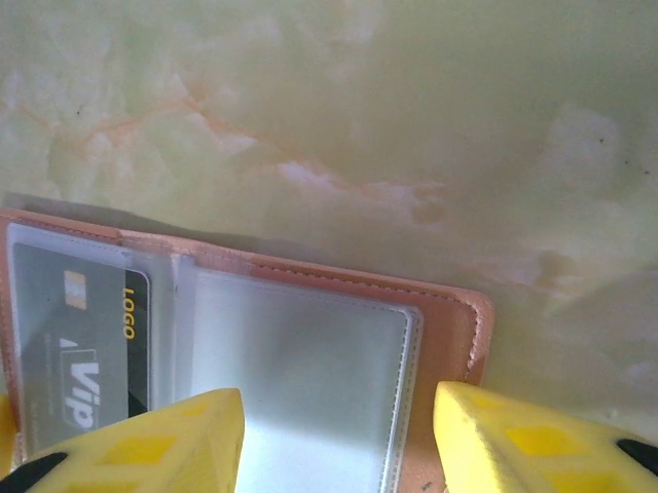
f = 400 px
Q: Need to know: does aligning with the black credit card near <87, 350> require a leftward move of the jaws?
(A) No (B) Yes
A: (B)
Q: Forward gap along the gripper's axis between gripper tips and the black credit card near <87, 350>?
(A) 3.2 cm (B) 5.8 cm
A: (A)
